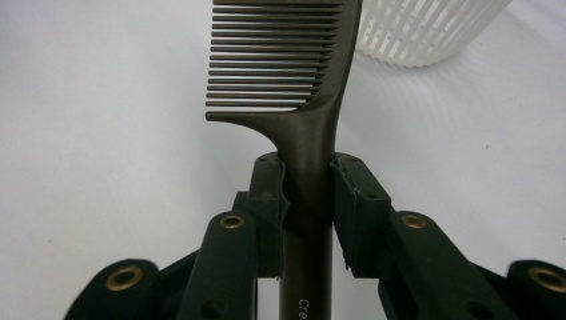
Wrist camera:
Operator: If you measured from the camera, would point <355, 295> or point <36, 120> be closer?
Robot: Point <355, 295>.
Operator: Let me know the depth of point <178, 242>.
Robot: 16.5 cm.
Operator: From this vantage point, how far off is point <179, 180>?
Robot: 17.8 cm.
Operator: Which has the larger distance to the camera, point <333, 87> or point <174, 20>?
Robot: Point <174, 20>.
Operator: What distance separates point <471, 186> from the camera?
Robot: 18.0 cm.
